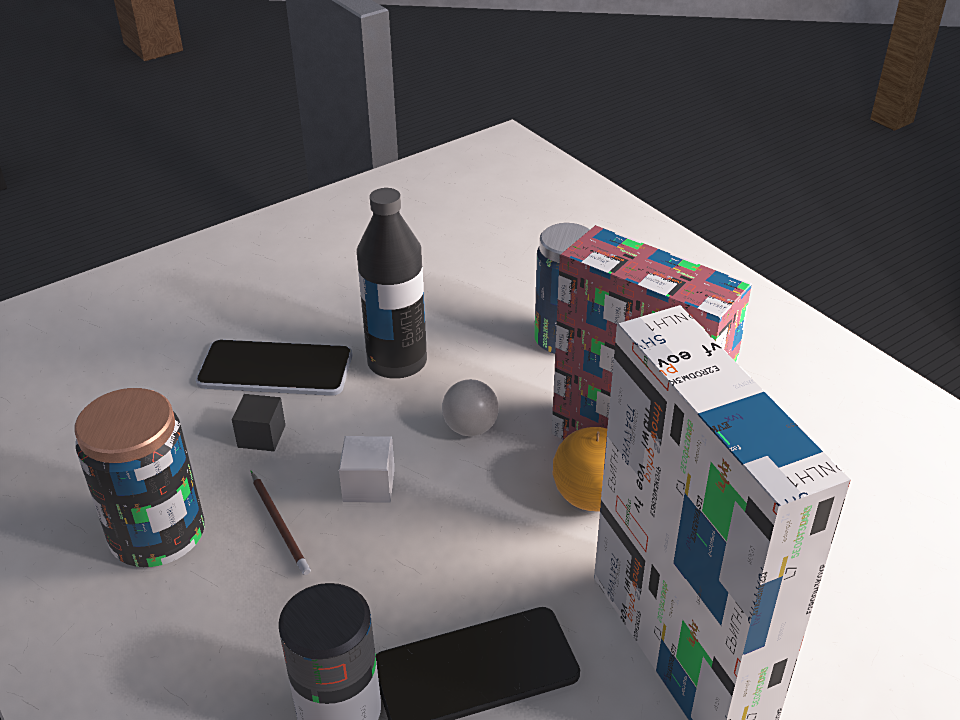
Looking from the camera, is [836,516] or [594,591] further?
[594,591]

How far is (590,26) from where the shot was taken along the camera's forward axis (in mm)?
4009

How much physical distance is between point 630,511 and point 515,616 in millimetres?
151

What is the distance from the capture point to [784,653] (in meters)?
0.767

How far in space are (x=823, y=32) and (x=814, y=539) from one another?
365.6 centimetres

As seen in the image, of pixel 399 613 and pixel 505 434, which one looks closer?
pixel 399 613

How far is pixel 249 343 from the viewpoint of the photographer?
1207mm

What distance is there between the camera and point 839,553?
0.983 metres

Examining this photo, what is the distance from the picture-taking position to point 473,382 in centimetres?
108.1

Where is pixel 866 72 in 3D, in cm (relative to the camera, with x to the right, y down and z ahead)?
(130.2, -96.9, 370.0)

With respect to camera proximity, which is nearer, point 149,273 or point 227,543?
point 227,543

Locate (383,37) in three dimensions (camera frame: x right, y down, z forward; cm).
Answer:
(-19.2, -64.3, 218.8)

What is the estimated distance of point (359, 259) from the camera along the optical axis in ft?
3.587

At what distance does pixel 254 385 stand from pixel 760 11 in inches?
133.96

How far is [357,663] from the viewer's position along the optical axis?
0.785 meters

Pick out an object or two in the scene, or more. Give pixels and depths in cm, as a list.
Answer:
- phone (275, 367): 117.5 cm
- bottle (391, 290): 109.7 cm

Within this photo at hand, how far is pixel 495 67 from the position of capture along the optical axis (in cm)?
375.4

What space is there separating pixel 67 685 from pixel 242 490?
23.8 cm
